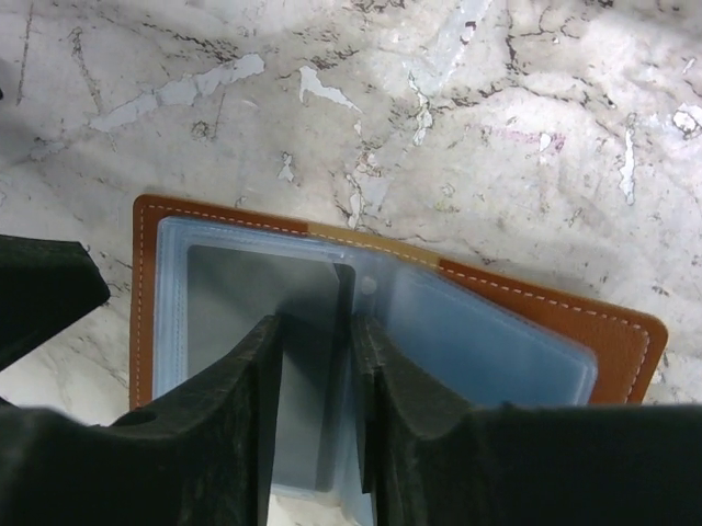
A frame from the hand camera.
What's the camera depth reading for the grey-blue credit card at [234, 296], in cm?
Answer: 15.0 cm.
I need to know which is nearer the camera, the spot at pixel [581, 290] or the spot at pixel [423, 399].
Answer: The spot at pixel [423, 399].
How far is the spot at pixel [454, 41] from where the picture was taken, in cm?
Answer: 12.8 cm.
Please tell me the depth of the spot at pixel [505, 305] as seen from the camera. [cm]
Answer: 14.2 cm.
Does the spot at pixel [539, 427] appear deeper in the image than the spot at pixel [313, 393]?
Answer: No.
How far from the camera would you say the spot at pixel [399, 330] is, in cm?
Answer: 14.4 cm.
